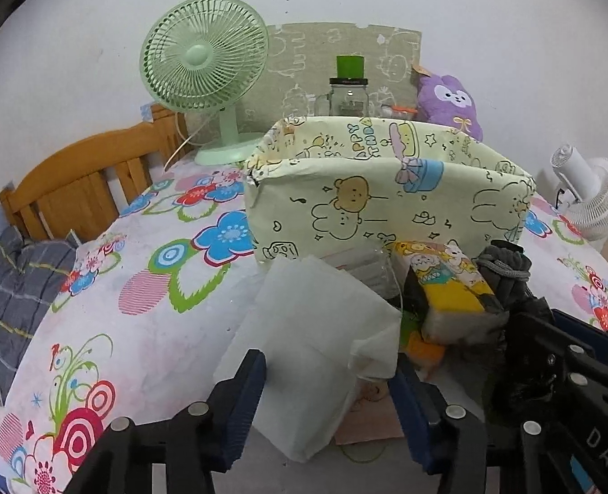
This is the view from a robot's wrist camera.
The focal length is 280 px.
Is the point at <253, 218> nearer to the camera than the point at <185, 417>, or the other way round?
(1) the point at <253, 218> (2) the point at <185, 417>
(2) the point at <185, 417>
Distance of the point at <211, 110> relative to the point at <253, 218>?
(1) 0.232m (2) 0.360m
(2) 0.360m
So how far away from us is the point at <513, 86> in this picture?
(1) 0.304m (2) 0.802m (3) 0.494m
(3) 0.494m
Along the viewing direction, how far away is the point at <326, 477>?
(1) 0.099m (2) 0.049m
(1) 0.099m
How far does the camera sit from the point at <211, 110>?
(1) 0.202m (2) 0.097m (3) 0.421m
(3) 0.421m
Would you say the point at <555, 364> is behind the point at <531, 246>, depth-wise, from the camera's view?
(1) Yes (2) No
(2) No
What distance separates the point at <555, 364> from the point at <326, 477>?
(1) 1.175m (2) 0.548m (3) 0.256m (4) 0.120m
(4) 0.120m
